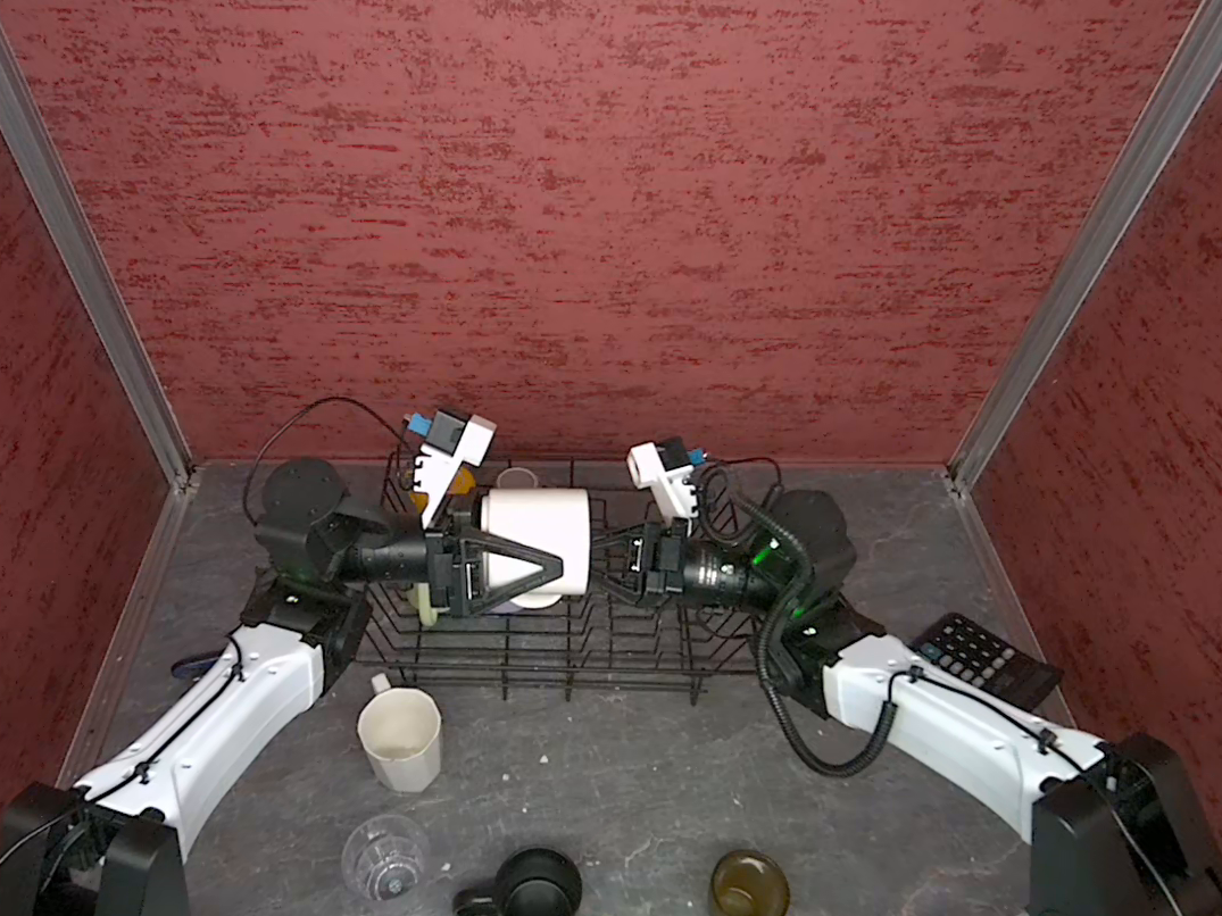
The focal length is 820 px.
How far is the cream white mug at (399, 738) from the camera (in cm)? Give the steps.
Edge pixels: (399, 687), (399, 788)
True span ≈ 10.4 cm
Span in pixels = 788 - 687 = 101 px
Depth = focal length * true span / span in pixels = 820 * 10.4 / 101 = 84.4 cm
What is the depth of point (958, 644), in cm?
102.6
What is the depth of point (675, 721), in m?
0.976
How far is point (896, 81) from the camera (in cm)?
85.1
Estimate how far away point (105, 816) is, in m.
0.452
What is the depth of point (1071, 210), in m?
0.968
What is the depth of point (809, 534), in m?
0.611
